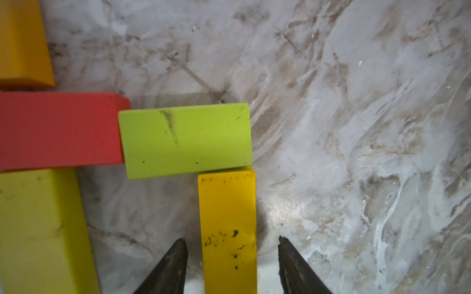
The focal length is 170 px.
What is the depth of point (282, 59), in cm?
9.8
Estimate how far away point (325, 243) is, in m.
0.12
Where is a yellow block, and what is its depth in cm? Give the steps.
Pixel: (226, 188)
Edges: (201, 231), (256, 230)
Span in pixels = sqrt((256 - 201)**2 + (231 - 230)**2) = 55 px
Real span ~ 2.9 cm
Distance = focal length * real span / span in pixels = 170 * 2.9 / 55 = 9.0 cm
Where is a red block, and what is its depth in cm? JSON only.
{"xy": [59, 129], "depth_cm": 7.0}
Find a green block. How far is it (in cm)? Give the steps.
Pixel: (187, 139)
Edges: (122, 145), (250, 136)
Span in pixels = sqrt((250 - 122)**2 + (145 - 136)**2) = 128 px
Real span ~ 6.0 cm
Distance = focal length * real span / span in pixels = 170 * 6.0 / 128 = 8.0 cm
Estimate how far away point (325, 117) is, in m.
0.11
